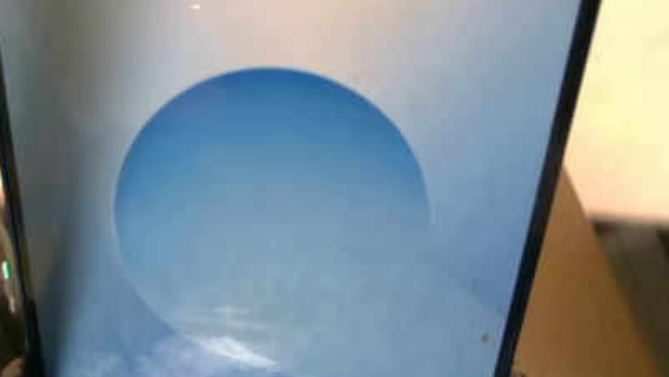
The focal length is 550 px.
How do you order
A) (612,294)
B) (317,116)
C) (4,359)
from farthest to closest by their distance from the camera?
(612,294)
(4,359)
(317,116)

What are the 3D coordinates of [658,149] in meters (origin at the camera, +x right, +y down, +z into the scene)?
(0.371, -0.044, 0.675)

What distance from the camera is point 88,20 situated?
2.71 inches

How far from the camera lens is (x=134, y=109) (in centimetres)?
7.2

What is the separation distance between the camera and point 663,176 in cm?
68.6

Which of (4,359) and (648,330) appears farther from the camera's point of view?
(648,330)

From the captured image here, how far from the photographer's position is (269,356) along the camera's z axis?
0.08 metres

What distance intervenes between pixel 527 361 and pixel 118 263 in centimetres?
94.5

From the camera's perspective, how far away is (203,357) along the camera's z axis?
83 millimetres

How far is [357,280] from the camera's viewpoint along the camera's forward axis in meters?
0.08

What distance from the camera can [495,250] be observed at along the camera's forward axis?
82 millimetres

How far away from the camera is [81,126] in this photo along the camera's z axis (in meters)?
0.07

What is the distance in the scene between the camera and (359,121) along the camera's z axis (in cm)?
7.5

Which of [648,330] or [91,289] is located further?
[648,330]

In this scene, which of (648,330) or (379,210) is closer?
(379,210)

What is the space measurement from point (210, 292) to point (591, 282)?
0.95 metres

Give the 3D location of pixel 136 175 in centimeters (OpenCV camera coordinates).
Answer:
(-2.8, -0.2, 7.4)

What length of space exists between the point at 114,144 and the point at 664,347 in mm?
1060

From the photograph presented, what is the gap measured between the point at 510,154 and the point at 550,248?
91.4cm

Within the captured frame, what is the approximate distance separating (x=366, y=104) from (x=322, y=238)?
20mm

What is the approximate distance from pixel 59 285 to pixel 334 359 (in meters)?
0.04

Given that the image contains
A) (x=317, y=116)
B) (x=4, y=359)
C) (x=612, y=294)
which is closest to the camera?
(x=317, y=116)

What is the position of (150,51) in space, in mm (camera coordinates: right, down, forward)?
(-24, -18, 70)
